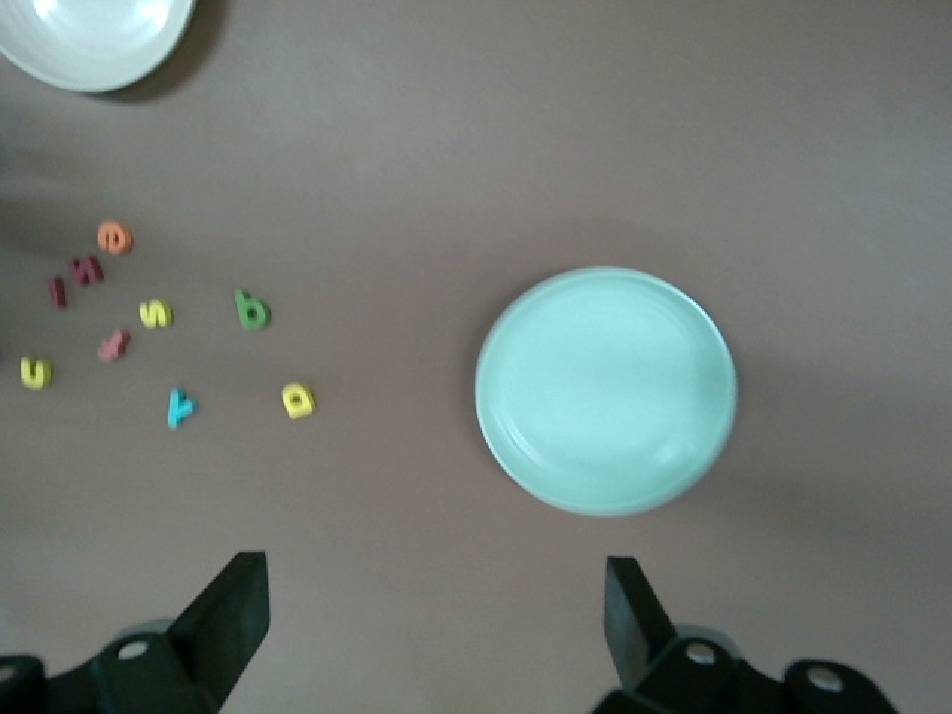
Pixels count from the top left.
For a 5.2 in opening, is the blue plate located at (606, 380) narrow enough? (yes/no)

no

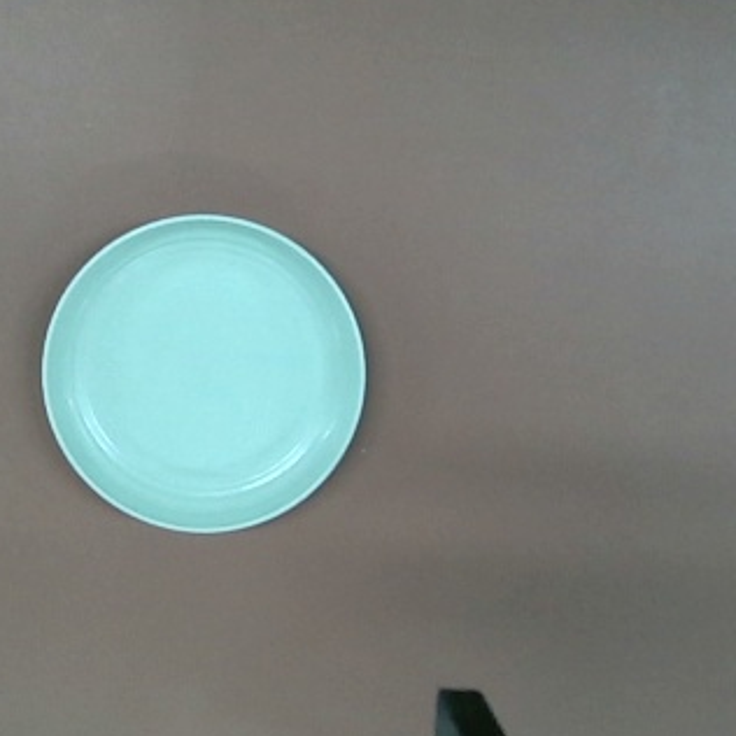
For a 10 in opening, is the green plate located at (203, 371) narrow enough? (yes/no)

yes

